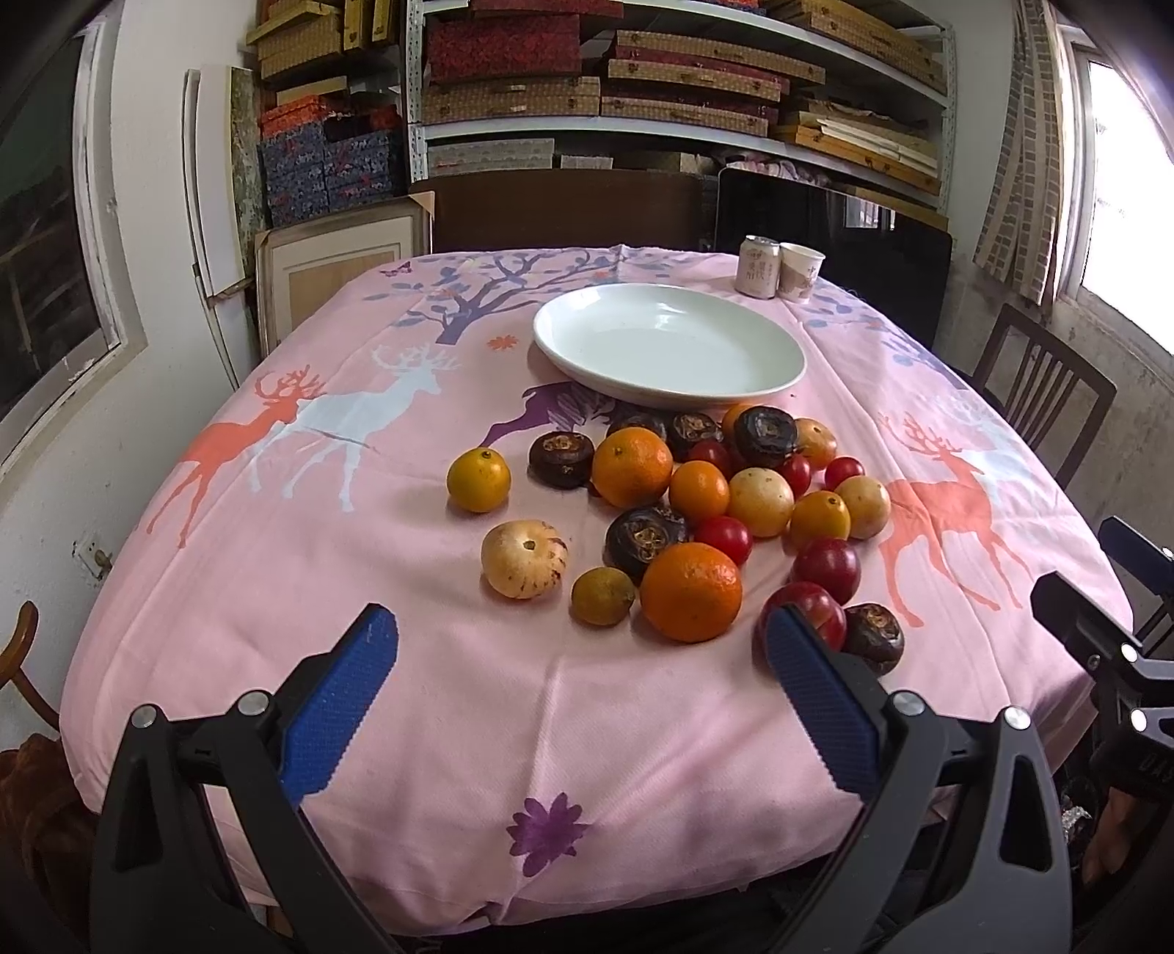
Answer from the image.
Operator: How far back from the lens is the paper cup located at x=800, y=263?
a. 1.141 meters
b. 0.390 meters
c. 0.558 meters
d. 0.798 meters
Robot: c
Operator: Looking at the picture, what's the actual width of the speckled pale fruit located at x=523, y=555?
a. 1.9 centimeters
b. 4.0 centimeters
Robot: b
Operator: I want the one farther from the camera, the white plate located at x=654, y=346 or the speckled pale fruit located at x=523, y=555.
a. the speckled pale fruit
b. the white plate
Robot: b
